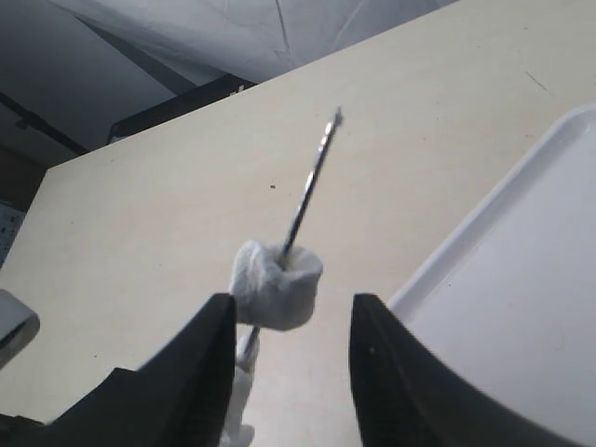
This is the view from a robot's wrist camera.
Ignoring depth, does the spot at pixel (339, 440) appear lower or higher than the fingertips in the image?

lower

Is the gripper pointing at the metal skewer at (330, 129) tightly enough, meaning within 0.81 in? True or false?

false

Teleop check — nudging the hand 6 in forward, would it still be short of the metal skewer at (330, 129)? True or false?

true

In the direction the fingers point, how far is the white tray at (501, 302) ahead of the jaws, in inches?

6.7 in

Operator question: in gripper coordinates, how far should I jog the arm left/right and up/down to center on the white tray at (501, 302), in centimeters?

right: 14.2 cm, down: 10.1 cm

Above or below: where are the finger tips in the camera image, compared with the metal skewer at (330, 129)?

below

